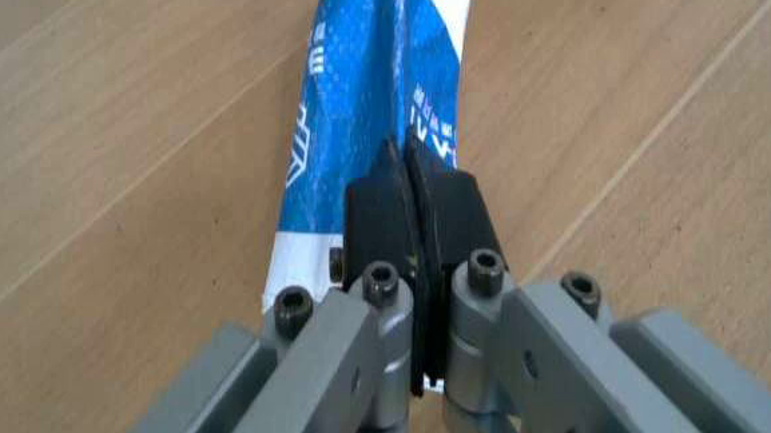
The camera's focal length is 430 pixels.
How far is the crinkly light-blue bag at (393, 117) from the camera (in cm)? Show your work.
Physical size ≈ 6.0 cm
Edges: (301, 101), (455, 128)
Apparent size = sqrt((455 - 301)^2 + (128 - 101)^2) = 156 px
Distance from the camera = focal length * physical size / apparent size = 430 * 6.0 / 156 = 16.5 cm
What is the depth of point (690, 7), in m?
0.196
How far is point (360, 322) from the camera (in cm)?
7.6
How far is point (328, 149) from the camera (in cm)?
16.1
